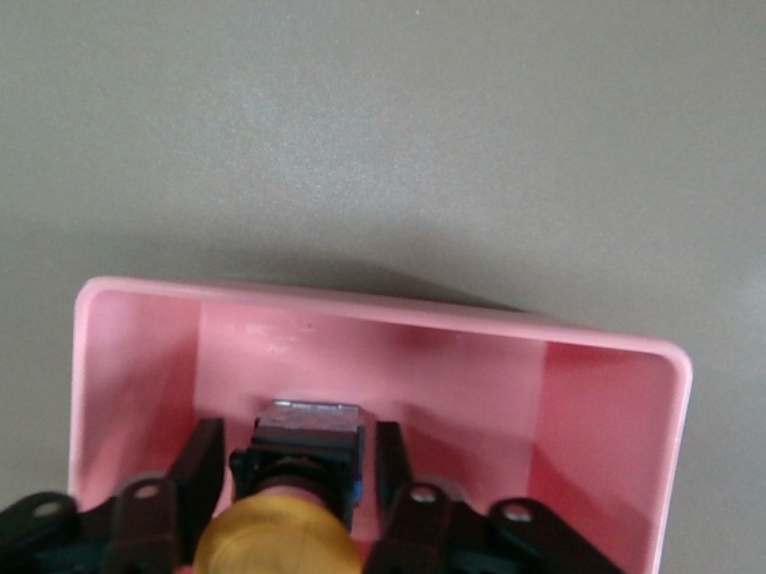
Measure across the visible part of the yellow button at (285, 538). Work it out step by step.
True size ≈ 3.4 cm
Endpoints: (202, 538), (349, 538)
Size in pixels = 349 - 202 = 147 px
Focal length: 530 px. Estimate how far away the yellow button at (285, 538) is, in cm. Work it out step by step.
Distance = focal length × true size / size in pixels = 530 × 3.4 / 147 = 12.3 cm
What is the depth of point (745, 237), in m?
0.181
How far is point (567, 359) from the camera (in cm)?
17.4
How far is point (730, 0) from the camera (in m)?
0.175
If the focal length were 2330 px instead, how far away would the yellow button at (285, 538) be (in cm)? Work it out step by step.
Distance = focal length × true size / size in pixels = 2330 × 3.4 / 147 = 53.9 cm
